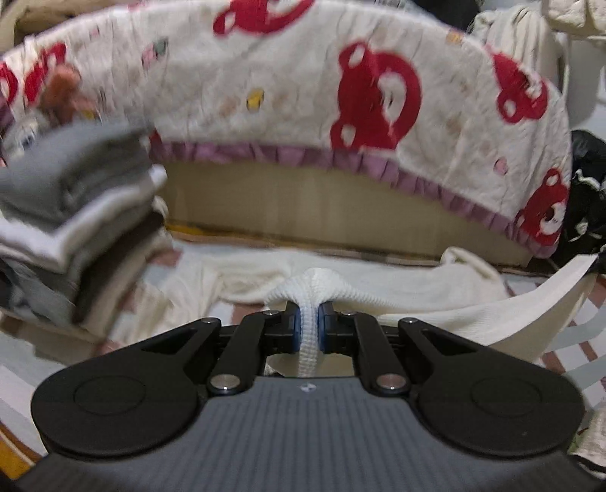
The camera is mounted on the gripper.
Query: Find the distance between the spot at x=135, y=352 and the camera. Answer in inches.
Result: The spot at x=135, y=352 sits about 2.7 inches away.
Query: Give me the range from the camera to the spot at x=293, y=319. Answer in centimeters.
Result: 11.5 centimeters.
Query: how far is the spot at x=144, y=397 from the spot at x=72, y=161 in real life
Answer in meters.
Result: It's about 0.353 meters.
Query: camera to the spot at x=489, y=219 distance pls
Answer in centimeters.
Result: The spot at x=489, y=219 sits about 60.3 centimeters away.
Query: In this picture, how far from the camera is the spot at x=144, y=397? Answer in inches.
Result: 2.0 inches from the camera.
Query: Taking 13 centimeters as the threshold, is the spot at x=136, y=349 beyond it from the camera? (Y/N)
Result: N
